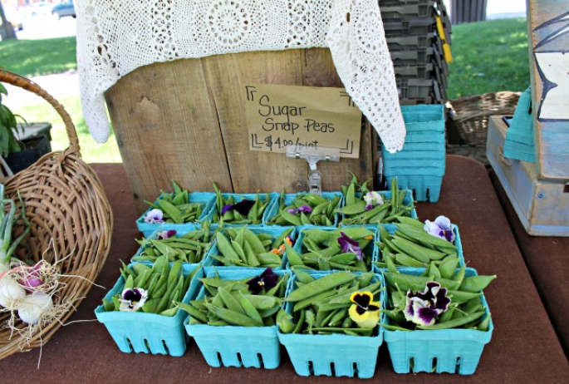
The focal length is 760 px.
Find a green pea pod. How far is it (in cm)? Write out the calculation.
Location: (453, 322)
Edge pixels: (418, 327), (483, 314)
Size in the image = √((483 - 418)² + (327 - 314)²) = 66 px
Physical size ≈ 7.0 cm
Distance from the camera = focal length · physical size / size in the image = 760 · 7.0 / 66 = 80.6 cm
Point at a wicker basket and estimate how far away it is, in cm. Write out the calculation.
Location: (480, 113)
Edge pixels: (454, 126), (519, 92)
Size in the image = √((519 - 454)² + (126 - 92)²) = 73 px
Physical size ≈ 16.2 cm
Distance from the camera = focal length · physical size / size in the image = 760 · 16.2 / 73 = 168.7 cm
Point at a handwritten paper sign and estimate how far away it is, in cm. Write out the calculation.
Location: (301, 119)
Edge pixels: (246, 111), (360, 127)
Size in the image = √((360 - 246)² + (127 - 111)²) = 115 px
Physical size ≈ 15.2 cm
Distance from the camera = focal length · physical size / size in the image = 760 · 15.2 / 115 = 100.5 cm
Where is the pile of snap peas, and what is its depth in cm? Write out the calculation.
Location: (457, 292)
Edge pixels: (388, 296), (481, 300)
Size in the image = √((481 - 388)² + (300 - 296)²) = 93 px
Physical size ≈ 10.1 cm
Distance from the camera = focal length · physical size / size in the image = 760 · 10.1 / 93 = 82.5 cm
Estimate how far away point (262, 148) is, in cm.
102.3
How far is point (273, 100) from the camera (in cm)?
98.3
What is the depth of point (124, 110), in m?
1.038
